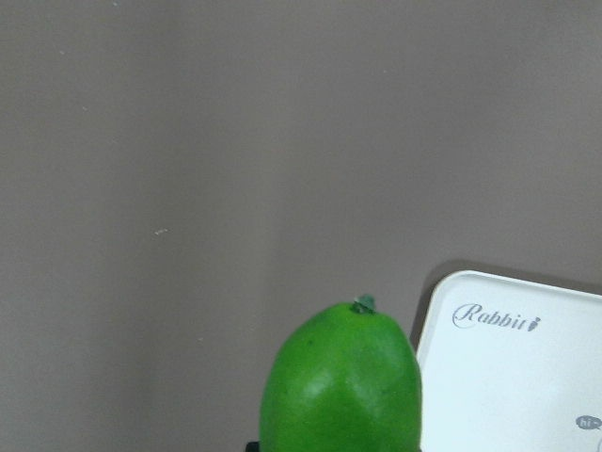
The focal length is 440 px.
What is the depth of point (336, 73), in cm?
40.3
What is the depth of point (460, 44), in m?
0.397
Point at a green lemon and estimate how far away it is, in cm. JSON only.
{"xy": [343, 391], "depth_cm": 13.1}
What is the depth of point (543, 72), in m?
0.400
